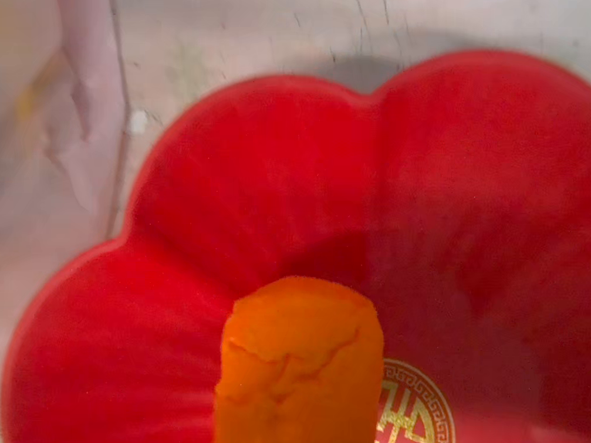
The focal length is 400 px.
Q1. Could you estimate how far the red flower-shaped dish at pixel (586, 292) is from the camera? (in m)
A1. 0.137

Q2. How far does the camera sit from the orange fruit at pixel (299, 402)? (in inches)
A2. 4.0

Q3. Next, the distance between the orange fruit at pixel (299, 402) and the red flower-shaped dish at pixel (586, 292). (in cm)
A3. 11.2

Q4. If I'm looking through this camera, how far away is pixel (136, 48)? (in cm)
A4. 19.3

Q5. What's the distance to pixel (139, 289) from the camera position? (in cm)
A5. 13.9

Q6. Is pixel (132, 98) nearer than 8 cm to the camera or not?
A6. no

